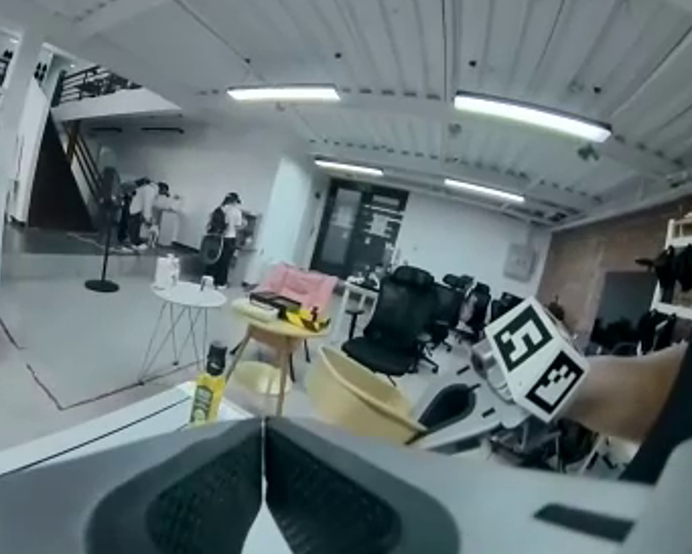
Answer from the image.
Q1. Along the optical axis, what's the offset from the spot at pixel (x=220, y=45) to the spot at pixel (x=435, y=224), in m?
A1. 2.87 metres

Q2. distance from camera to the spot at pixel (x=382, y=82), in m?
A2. 2.82 metres

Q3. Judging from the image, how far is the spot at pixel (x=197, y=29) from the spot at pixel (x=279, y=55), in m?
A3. 0.81 metres

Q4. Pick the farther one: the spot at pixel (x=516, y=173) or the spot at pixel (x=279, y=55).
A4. the spot at pixel (x=516, y=173)

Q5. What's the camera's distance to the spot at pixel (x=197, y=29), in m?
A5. 2.09 metres

